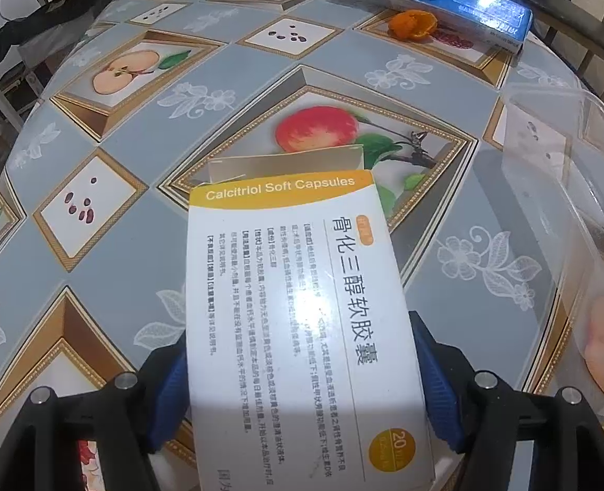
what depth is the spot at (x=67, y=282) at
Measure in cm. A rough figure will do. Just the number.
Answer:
14
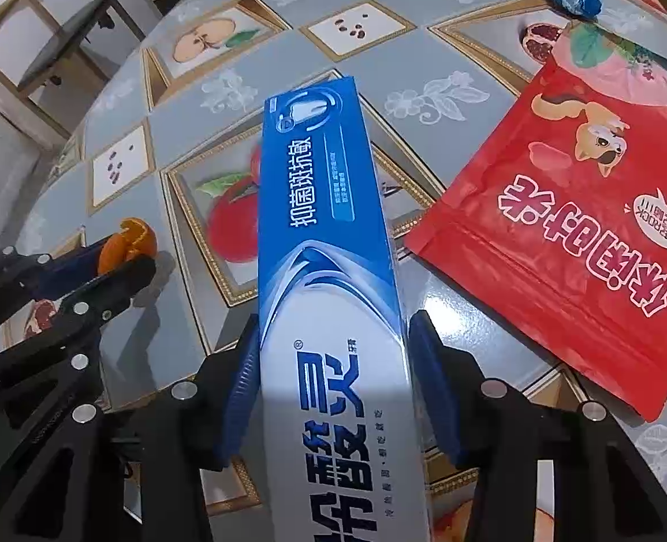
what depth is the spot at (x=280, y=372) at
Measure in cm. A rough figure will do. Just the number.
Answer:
11
